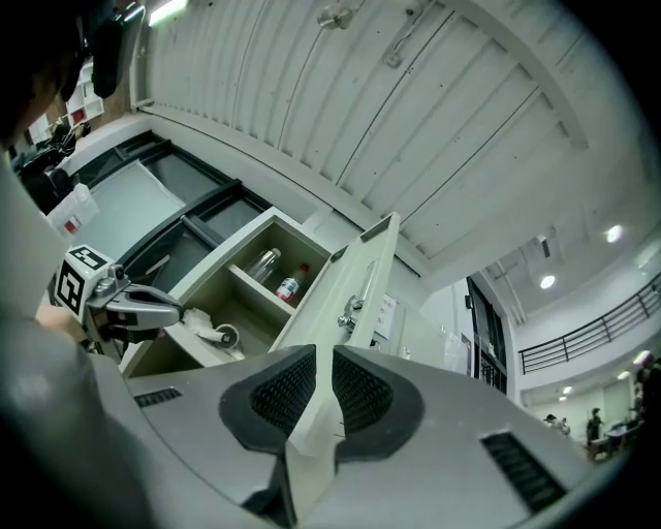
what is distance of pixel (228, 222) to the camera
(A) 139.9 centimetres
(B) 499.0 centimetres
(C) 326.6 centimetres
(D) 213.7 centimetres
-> (A) 139.9 centimetres
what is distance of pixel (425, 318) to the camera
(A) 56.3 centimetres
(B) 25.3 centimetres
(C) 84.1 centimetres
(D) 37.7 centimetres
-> (A) 56.3 centimetres
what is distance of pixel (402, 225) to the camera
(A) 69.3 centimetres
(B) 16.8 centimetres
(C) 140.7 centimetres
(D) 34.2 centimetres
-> (C) 140.7 centimetres
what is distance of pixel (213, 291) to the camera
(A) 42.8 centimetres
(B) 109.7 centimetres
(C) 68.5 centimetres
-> (A) 42.8 centimetres
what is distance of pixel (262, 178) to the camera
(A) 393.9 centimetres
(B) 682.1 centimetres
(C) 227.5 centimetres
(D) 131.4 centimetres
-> (D) 131.4 centimetres
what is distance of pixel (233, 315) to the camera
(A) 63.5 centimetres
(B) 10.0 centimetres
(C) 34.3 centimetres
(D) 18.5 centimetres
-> (A) 63.5 centimetres
